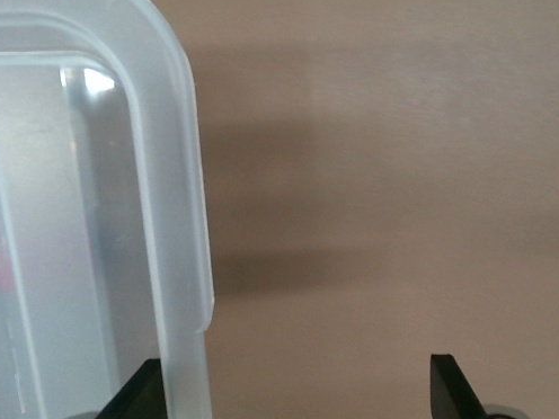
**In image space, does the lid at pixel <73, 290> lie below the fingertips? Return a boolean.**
False

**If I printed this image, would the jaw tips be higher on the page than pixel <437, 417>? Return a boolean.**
True

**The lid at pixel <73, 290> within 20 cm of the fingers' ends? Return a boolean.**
True

